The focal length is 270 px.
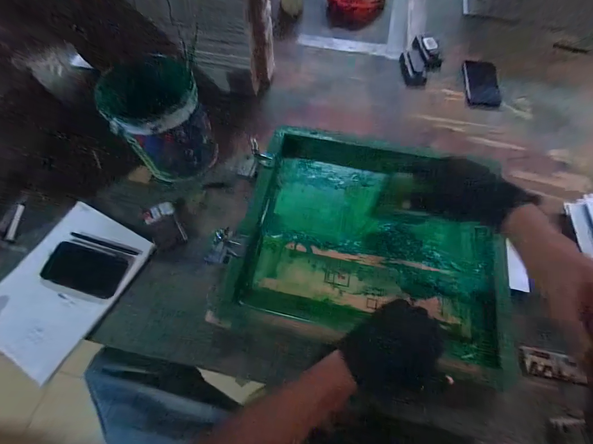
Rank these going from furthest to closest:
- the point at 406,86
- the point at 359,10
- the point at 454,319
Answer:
the point at 359,10 > the point at 406,86 > the point at 454,319

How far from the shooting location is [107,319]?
0.44 m

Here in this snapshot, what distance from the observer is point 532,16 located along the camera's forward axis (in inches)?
27.73

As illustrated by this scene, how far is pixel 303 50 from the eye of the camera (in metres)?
0.71

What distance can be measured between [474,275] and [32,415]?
76.6cm

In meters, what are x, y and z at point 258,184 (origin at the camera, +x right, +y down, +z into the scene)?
(-0.076, -0.075, 0.527)

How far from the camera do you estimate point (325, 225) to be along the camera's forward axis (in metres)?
0.50

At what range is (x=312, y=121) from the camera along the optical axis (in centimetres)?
59.8

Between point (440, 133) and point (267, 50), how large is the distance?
0.43 metres

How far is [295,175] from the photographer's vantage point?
0.54m

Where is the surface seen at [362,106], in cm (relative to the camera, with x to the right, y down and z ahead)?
(15.6, -27.5, 63.1)

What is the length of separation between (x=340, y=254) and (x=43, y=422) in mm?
588

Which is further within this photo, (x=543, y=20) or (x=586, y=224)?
(x=543, y=20)

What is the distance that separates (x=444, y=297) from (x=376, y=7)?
79.8 centimetres

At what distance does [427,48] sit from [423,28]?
0.15 meters

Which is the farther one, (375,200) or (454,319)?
(375,200)

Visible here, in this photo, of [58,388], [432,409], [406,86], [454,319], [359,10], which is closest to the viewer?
[432,409]

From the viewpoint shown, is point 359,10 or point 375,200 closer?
point 375,200

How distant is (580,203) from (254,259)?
0.59m

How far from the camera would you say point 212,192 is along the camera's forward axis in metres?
0.54

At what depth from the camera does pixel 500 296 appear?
0.43 metres

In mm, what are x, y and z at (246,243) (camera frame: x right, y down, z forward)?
(-89, 38, 475)

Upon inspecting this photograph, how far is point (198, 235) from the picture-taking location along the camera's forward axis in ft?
1.64
